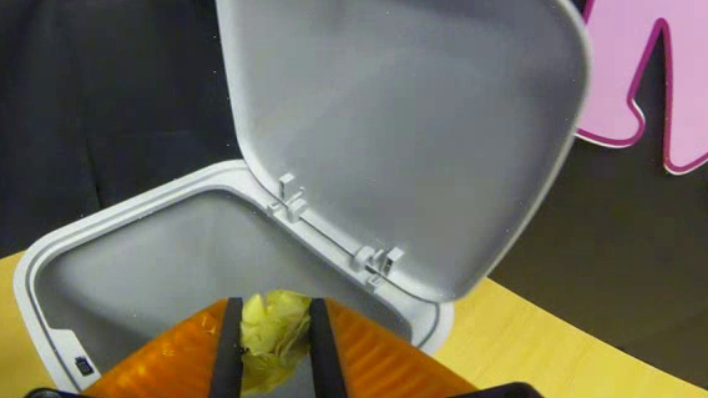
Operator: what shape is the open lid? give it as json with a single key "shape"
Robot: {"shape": "rounded square"}
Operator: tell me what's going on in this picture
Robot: a gripper with orange fingers is holding a crumpled yellowish wad over an open grey bin with its hinged lid flipped up. the bin is on a yellowish wood-look surface with dark material behind it. part of a pink cutout shape with a darker pink border shows in the top right corner.
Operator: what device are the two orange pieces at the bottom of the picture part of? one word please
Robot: gripper
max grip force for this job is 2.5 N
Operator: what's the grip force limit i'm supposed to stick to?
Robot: 2.5 N
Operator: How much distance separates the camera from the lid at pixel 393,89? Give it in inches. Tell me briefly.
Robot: Somewhere near 6.7 inches.
